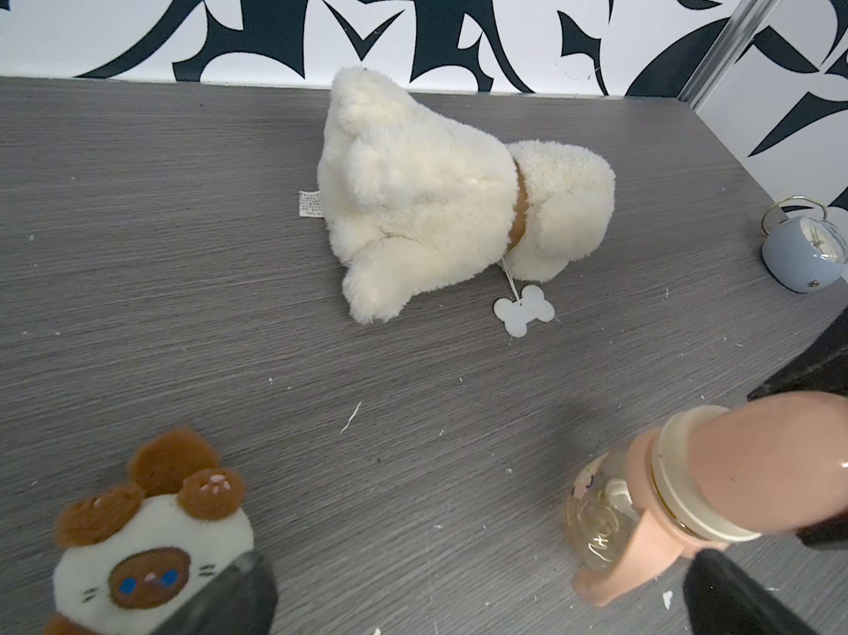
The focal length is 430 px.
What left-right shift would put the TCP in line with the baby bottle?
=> right: 10.1 cm
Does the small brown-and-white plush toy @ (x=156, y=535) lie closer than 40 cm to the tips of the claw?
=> yes
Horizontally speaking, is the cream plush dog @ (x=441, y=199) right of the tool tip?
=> no
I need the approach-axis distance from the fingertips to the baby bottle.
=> 6.7 cm
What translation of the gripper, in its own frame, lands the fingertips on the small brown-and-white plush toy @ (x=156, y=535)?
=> left: 14.0 cm / down: 7.5 cm / forward: 7.0 cm
